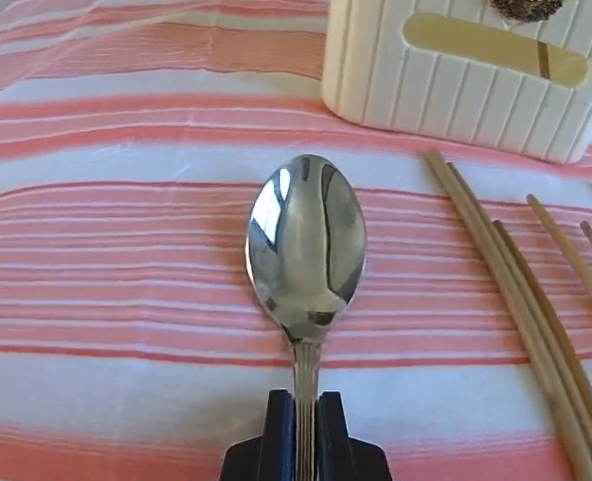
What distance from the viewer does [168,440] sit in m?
0.113

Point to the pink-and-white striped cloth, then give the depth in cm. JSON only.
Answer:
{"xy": [9, 247], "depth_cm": 15.7}

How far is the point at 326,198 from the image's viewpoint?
0.154 meters

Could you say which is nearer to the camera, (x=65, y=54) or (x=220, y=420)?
(x=220, y=420)

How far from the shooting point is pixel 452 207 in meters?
0.187

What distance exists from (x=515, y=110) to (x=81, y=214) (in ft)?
0.683

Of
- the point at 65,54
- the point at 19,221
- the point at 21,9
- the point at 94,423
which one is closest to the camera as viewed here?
the point at 94,423

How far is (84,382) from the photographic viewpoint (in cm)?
12.2

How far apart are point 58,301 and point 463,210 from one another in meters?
0.161

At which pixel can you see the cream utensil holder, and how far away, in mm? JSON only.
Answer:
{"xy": [481, 40], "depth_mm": 183}

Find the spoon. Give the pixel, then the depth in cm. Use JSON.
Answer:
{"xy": [304, 247], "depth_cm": 14.6}

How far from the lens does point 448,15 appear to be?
0.177 metres

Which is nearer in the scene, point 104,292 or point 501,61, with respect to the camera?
point 104,292

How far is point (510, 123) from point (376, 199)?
93 millimetres

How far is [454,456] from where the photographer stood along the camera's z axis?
11.4cm

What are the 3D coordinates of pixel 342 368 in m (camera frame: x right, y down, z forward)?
(0.014, 0.038, 0.132)

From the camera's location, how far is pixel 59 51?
0.289m

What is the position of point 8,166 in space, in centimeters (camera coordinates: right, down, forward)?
(-14.3, -4.1, 19.3)

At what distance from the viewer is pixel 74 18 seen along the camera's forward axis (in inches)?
13.73

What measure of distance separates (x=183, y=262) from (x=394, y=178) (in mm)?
98
